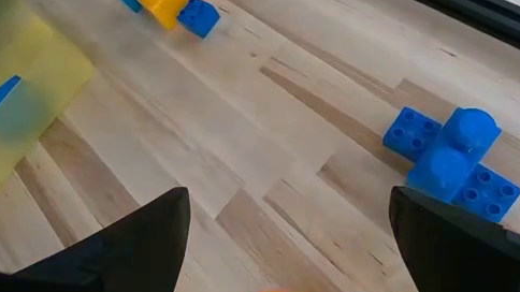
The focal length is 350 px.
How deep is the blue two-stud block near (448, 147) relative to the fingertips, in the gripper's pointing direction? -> Looks like 11.6 centimetres.
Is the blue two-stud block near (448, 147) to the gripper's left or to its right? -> Right, no doubt.
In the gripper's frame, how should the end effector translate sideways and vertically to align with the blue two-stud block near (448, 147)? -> You'd move 11.2 centimetres to the right and 2.7 centimetres down.
